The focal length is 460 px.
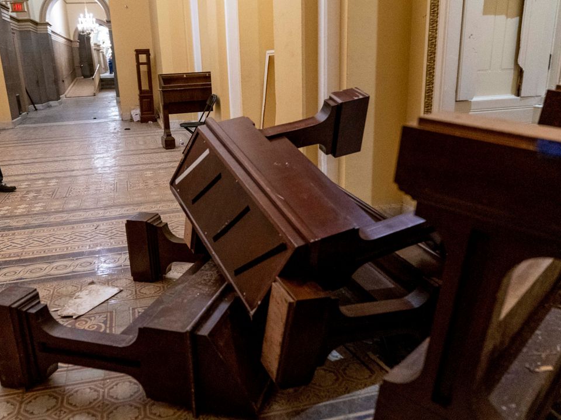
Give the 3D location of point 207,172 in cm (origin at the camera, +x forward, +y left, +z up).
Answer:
(191, 30, 16)

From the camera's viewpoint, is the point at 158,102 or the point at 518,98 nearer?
the point at 518,98

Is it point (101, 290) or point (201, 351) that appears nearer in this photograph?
point (201, 351)

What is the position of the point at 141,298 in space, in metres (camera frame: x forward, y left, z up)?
(2.57, 0.79, -0.50)

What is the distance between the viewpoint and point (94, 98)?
64.4 feet

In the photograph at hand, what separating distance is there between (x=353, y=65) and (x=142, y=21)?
33.6 ft

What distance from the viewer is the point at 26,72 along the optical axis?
14.5m

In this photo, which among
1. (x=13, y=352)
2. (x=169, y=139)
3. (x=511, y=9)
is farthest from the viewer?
(x=169, y=139)

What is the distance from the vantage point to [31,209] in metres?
4.37

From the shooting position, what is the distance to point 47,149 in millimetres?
7713

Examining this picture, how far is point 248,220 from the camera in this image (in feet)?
5.33

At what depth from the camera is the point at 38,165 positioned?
6405mm

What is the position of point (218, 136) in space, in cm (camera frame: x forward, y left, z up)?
(194, 26, 31)

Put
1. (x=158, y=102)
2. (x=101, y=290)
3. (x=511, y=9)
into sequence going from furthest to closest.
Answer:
1. (x=158, y=102)
2. (x=511, y=9)
3. (x=101, y=290)

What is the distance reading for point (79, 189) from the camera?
16.5 feet

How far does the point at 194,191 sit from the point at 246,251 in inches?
20.2

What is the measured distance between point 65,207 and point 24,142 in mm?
5132

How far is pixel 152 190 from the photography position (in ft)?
16.1

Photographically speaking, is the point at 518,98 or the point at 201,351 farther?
the point at 518,98

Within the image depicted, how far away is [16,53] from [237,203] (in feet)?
47.3

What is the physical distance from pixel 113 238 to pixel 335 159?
182 cm

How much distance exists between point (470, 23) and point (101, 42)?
31088 millimetres

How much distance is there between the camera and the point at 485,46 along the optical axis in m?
3.21
